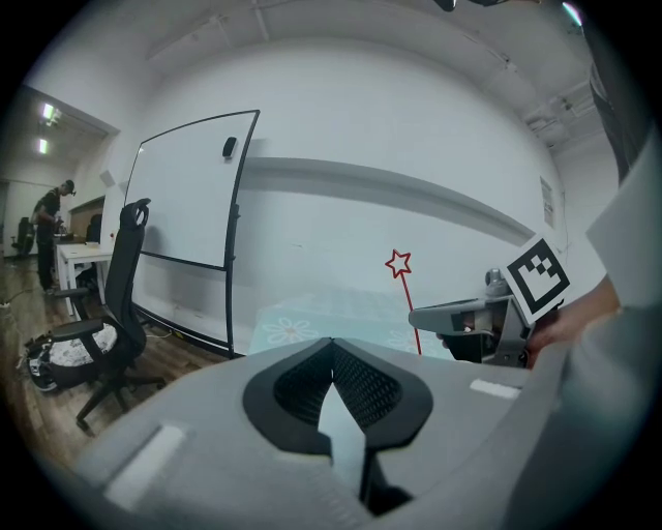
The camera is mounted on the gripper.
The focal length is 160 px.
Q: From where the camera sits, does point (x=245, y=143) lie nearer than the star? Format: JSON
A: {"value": true}
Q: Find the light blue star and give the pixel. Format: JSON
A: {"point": null}
